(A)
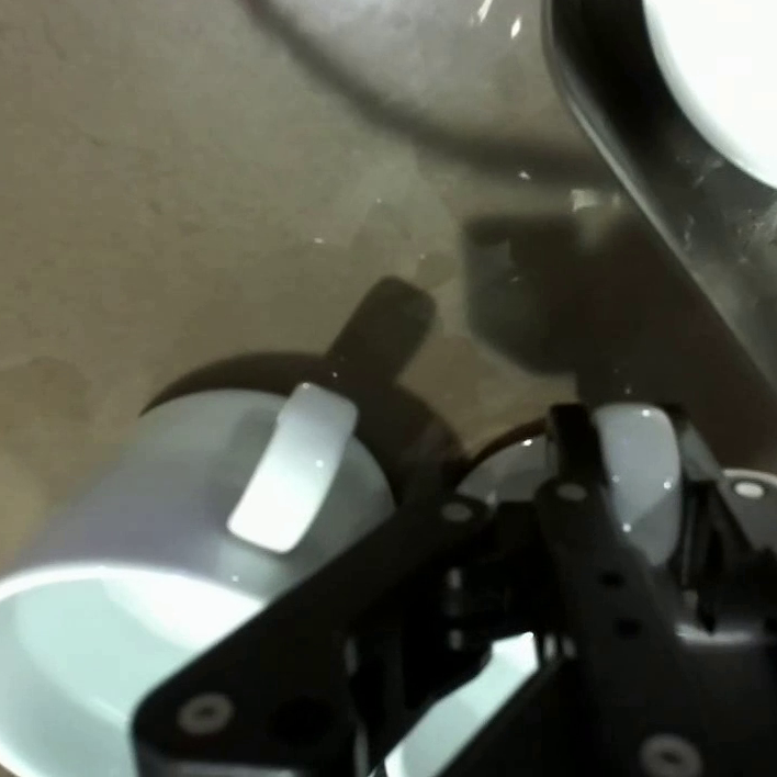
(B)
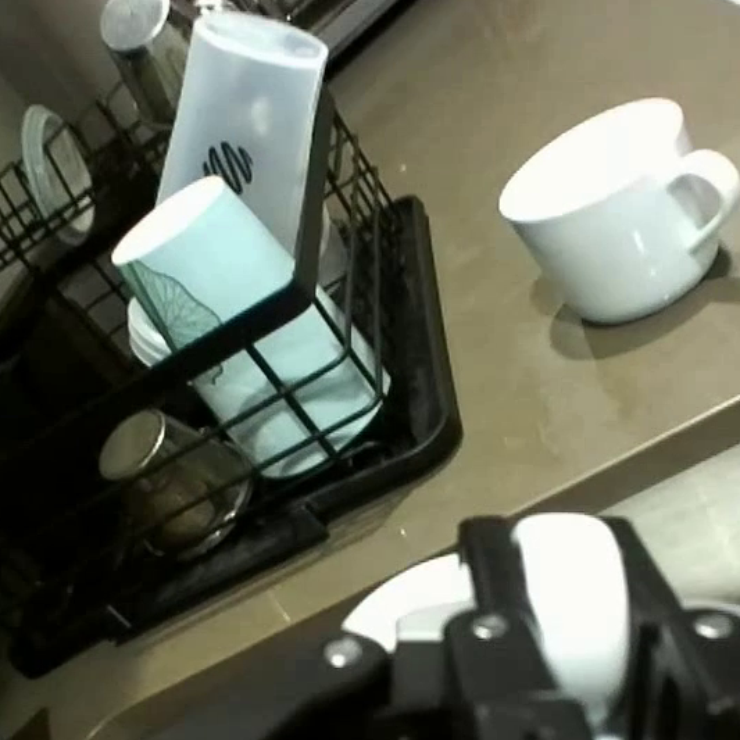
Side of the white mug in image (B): right.
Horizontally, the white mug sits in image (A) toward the left.
